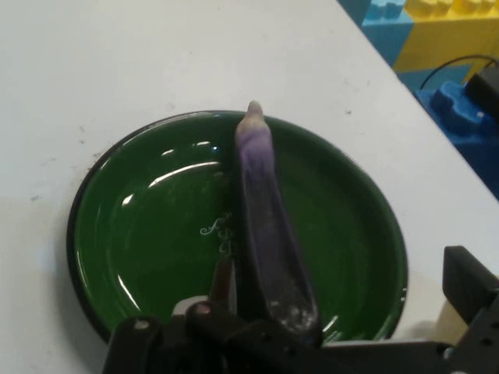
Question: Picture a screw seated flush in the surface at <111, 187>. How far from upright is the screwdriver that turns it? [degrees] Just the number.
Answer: 54

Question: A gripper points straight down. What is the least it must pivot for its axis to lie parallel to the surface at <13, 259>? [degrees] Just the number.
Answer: 90

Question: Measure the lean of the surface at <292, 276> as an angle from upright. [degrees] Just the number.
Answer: 89

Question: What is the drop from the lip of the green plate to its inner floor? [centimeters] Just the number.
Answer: 3.0

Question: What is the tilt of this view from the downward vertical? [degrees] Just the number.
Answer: 41

